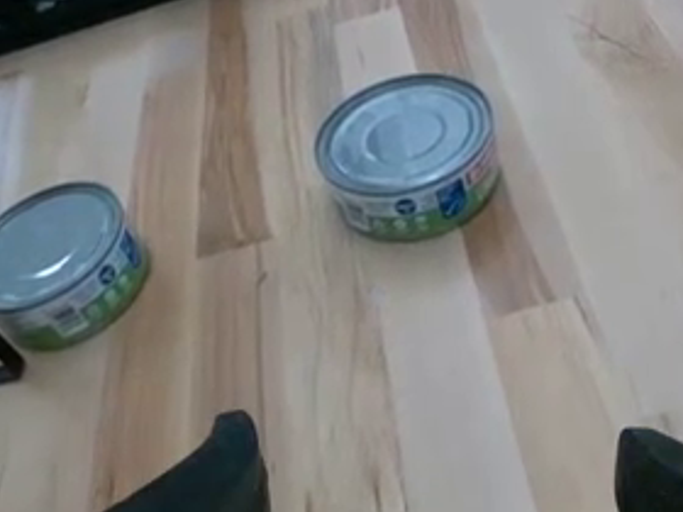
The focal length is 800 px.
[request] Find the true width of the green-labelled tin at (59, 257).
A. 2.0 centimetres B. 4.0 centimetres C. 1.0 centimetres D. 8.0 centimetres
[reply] D.
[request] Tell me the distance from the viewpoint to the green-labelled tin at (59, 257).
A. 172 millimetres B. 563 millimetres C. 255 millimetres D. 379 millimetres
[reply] D.
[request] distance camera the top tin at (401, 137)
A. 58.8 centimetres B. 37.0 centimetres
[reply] B.
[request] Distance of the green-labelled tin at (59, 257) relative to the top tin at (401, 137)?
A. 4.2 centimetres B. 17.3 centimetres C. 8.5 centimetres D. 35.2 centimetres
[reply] B.
